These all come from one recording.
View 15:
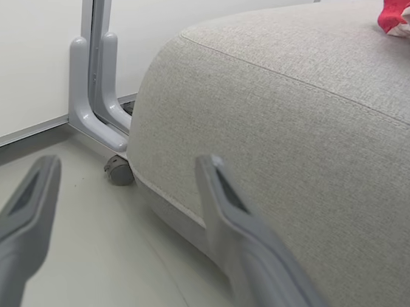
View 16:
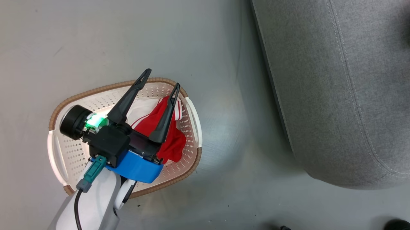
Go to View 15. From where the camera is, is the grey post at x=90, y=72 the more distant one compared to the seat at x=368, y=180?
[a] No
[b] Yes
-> b
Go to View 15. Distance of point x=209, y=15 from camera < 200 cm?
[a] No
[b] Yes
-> b
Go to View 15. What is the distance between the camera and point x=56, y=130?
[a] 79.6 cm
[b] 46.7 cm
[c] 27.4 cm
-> a
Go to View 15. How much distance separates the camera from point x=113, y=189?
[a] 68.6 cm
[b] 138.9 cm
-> a
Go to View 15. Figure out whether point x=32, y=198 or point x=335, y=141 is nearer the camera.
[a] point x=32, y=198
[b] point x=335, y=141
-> a
